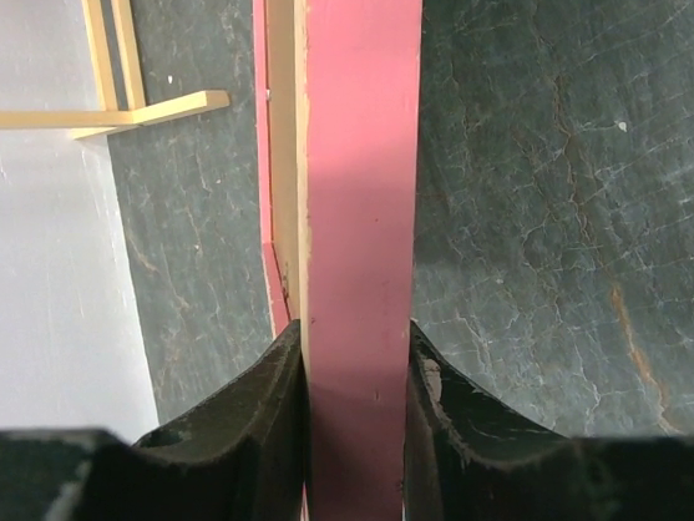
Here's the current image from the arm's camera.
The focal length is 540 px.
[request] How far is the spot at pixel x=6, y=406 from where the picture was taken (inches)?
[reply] Along the camera's viewing axis, the spot at pixel x=6, y=406 is 22.7 in out.
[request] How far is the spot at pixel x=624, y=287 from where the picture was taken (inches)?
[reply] Along the camera's viewing axis, the spot at pixel x=624, y=287 is 10.6 in out.
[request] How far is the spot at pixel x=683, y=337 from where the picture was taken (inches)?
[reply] Along the camera's viewing axis, the spot at pixel x=683, y=337 is 10.0 in out.
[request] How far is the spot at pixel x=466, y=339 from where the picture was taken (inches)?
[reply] Along the camera's viewing axis, the spot at pixel x=466, y=339 is 13.4 in out.
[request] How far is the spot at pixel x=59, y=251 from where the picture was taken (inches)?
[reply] Along the camera's viewing axis, the spot at pixel x=59, y=251 is 23.9 in out.
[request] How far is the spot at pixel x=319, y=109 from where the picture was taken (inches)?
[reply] Along the camera's viewing axis, the spot at pixel x=319, y=109 is 3.6 in out.
